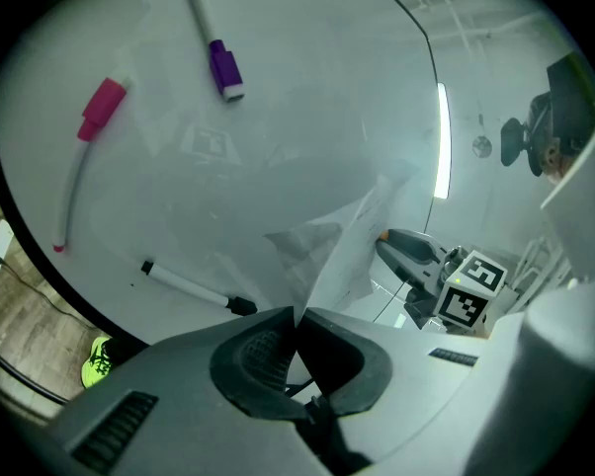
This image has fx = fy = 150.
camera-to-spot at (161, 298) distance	9.4 centimeters
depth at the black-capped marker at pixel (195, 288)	10.8 centimeters
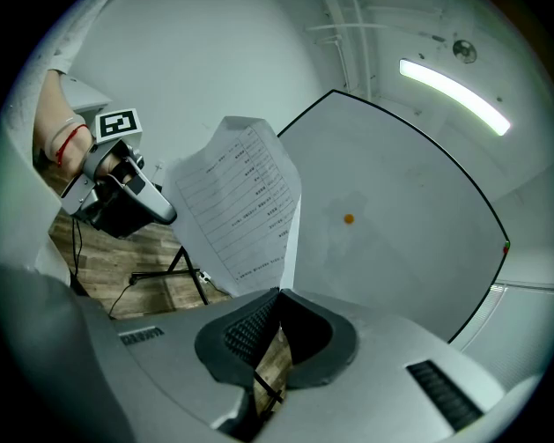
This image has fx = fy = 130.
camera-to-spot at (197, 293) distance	108.1 centimeters
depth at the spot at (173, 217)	16.8 centimeters
